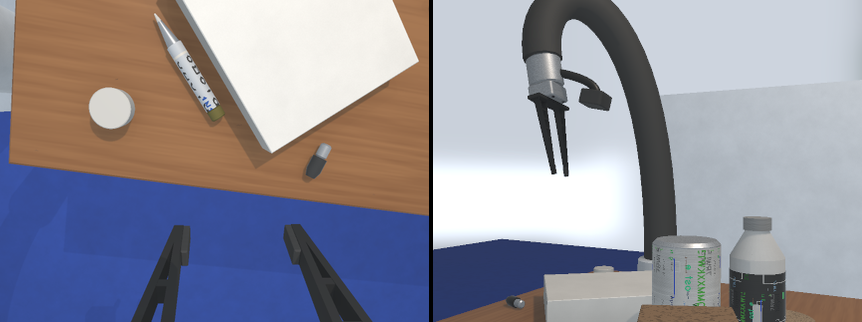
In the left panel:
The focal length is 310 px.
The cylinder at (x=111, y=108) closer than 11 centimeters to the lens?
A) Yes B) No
B
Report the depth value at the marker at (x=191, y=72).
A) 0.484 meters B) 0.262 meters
B
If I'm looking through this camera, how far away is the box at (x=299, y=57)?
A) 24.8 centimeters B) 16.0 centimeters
A
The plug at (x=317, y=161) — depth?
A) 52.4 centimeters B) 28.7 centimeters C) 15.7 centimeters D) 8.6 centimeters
B
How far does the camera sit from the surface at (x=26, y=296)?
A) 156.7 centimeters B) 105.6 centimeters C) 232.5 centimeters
B
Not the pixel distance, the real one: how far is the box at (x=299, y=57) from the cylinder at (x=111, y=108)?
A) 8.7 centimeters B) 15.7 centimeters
B
